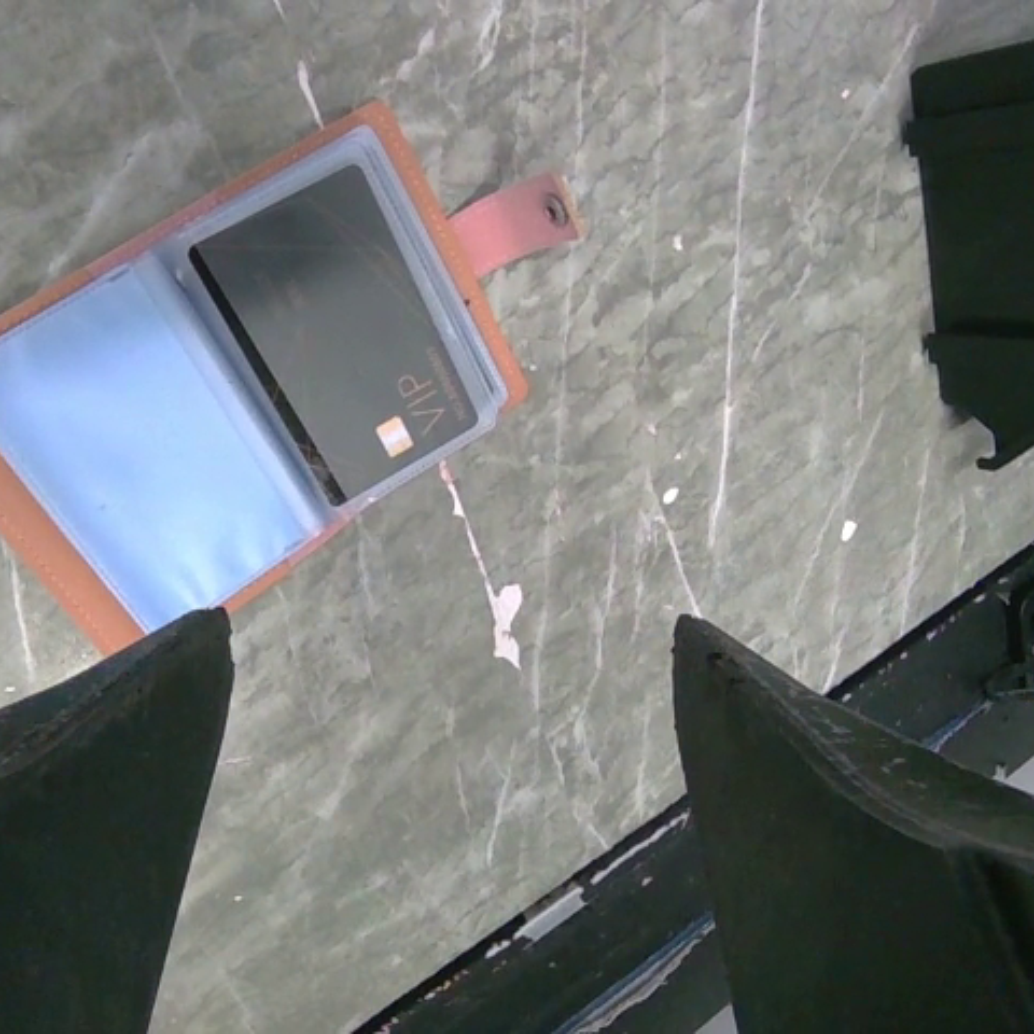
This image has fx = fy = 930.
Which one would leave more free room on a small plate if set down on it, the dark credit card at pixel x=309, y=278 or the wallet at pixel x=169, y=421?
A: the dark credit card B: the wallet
A
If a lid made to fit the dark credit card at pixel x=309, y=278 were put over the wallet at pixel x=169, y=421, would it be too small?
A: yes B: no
A
